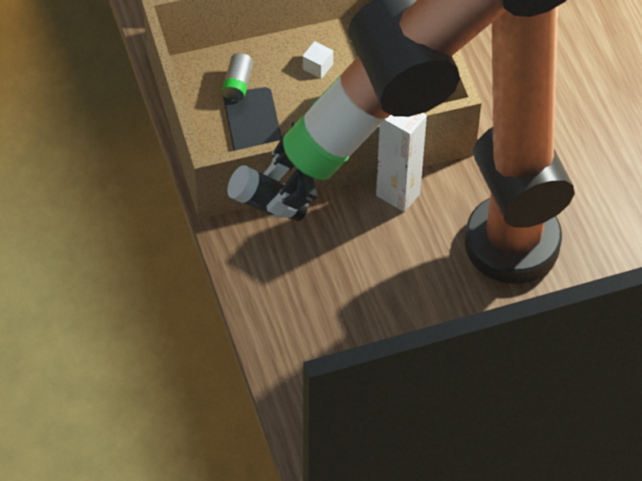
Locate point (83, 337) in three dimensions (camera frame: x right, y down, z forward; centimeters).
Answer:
(-42.4, 17.4, 369.0)

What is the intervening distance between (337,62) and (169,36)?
244mm

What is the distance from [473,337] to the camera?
7.085 feet

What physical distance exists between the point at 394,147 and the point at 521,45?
39.6 cm

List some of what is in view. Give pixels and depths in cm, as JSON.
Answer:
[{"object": "cube", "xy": [318, 59], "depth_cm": 294.0}, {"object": "battery", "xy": [237, 77], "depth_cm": 290.9}]

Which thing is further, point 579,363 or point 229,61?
point 229,61

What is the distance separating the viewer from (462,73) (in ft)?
9.249

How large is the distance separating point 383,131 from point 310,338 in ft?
0.950

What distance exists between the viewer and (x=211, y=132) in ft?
9.535

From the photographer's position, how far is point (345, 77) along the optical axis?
239.2cm

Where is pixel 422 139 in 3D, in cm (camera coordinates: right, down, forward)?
(13.5, -13.4, 274.1)

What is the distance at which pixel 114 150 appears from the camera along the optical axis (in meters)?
3.919

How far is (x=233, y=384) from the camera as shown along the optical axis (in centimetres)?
363.9

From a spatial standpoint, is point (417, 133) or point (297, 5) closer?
point (417, 133)

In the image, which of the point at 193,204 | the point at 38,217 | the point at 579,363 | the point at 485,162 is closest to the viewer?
the point at 579,363

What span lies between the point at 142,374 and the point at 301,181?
4.198 feet

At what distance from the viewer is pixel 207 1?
2.906 meters

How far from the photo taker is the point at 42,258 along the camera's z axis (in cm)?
378.3
